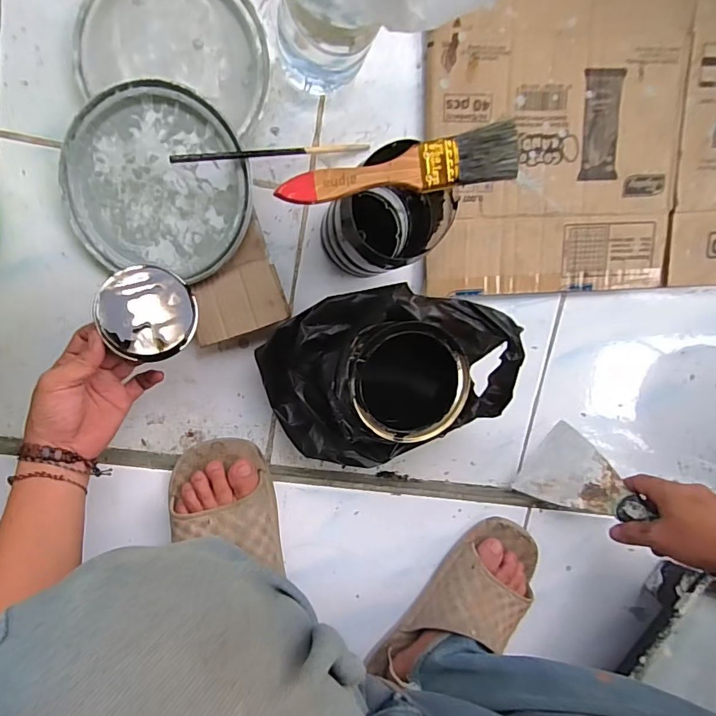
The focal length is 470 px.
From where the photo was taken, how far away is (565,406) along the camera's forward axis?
590 millimetres

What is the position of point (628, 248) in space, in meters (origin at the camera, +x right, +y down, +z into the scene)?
(0.290, -0.113, 0.573)

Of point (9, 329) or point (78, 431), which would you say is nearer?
point (78, 431)

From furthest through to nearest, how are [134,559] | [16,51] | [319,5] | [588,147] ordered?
[588,147]
[16,51]
[319,5]
[134,559]

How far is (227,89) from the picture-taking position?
0.468 metres

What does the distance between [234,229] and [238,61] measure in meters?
0.156

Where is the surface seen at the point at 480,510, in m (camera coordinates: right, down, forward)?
(0.135, 0.177, 0.537)

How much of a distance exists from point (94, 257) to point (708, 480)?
76.5cm

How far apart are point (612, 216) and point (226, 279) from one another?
0.419 metres

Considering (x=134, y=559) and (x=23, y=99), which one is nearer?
(x=134, y=559)

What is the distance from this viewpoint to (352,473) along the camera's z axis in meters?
0.531

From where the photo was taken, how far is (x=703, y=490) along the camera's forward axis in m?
0.456

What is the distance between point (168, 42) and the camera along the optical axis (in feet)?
1.499

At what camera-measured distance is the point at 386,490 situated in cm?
51.5

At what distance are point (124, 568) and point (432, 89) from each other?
0.518 m

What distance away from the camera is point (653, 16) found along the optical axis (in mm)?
560

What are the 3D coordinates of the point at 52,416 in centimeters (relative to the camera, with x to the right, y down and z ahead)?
(-25.2, 4.9, 35.1)

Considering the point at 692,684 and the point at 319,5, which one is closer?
the point at 319,5

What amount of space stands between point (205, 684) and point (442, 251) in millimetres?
469

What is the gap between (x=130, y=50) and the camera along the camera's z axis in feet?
1.474

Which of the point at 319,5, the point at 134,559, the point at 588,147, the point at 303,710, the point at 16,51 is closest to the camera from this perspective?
the point at 303,710

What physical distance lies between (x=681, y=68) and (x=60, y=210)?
25.67 inches

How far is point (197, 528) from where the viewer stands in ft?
1.395
